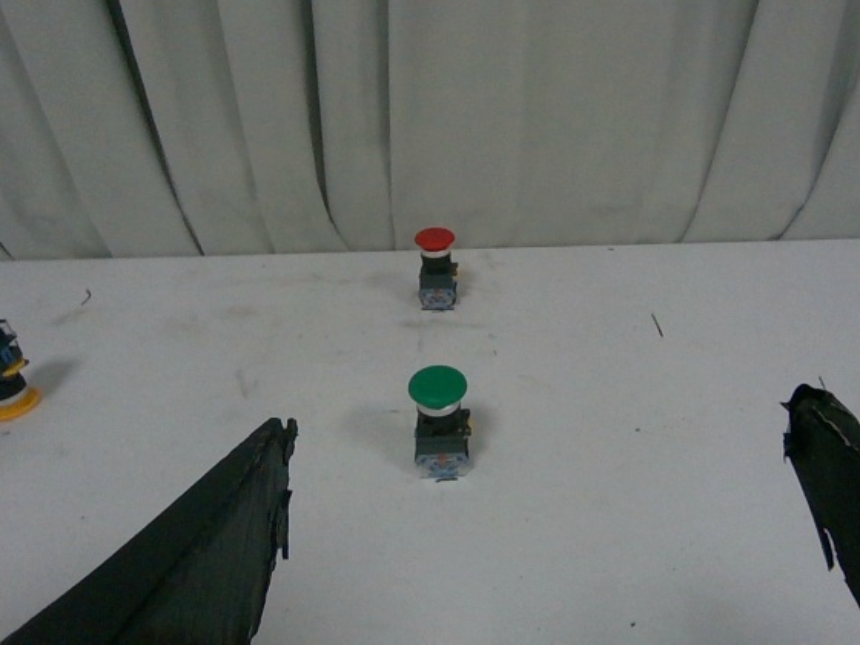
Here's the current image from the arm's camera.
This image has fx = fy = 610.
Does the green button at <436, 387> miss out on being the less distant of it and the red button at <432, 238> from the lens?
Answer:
no
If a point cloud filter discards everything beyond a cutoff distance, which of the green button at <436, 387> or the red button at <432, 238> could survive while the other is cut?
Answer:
the green button
